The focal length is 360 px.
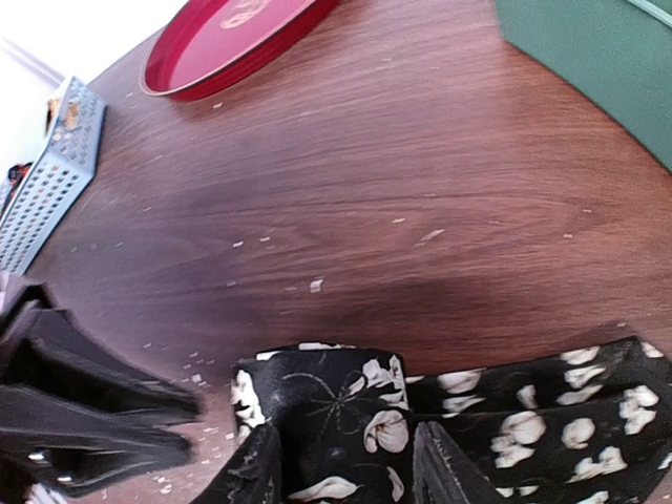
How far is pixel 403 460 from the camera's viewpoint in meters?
0.091

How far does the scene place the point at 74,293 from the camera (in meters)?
0.315

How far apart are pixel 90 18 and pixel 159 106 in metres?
0.415

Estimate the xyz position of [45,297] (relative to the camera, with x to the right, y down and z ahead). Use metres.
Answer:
(-0.146, 0.024, 0.133)

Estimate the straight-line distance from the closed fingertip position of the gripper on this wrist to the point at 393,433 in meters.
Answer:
0.014

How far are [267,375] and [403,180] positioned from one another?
13.0cm

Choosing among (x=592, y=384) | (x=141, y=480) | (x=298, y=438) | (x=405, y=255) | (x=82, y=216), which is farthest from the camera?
(x=82, y=216)

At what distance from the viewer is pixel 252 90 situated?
0.277 metres

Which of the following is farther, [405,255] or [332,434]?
[405,255]

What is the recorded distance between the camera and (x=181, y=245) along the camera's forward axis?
250 millimetres

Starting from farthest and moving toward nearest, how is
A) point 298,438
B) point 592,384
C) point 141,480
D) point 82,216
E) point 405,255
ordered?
point 82,216, point 141,480, point 405,255, point 592,384, point 298,438

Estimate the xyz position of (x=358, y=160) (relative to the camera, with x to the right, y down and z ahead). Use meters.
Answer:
(0.010, -0.052, 0.205)

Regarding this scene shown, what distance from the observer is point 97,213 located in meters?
0.340

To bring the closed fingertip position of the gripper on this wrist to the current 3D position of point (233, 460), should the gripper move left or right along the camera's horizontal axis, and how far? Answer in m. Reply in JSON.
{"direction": "left", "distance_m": 0.027}

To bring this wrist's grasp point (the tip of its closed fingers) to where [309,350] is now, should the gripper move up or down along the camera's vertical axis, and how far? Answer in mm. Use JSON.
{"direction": "up", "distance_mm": 27}

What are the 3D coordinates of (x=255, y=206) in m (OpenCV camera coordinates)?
(-0.056, -0.028, 0.228)

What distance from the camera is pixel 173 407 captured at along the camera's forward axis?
120 millimetres

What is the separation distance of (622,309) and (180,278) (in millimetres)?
266

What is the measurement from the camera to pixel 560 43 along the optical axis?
137 mm

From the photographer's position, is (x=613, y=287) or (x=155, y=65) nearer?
(x=613, y=287)

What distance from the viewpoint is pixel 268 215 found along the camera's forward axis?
0.722 feet

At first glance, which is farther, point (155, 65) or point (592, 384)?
point (155, 65)

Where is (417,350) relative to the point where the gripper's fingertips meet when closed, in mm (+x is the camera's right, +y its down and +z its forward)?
(33, -9, 64)

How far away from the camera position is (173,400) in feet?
0.385

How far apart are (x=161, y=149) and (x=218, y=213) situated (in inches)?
5.45

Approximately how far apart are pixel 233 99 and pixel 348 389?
273mm

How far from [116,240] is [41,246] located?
10.05 inches
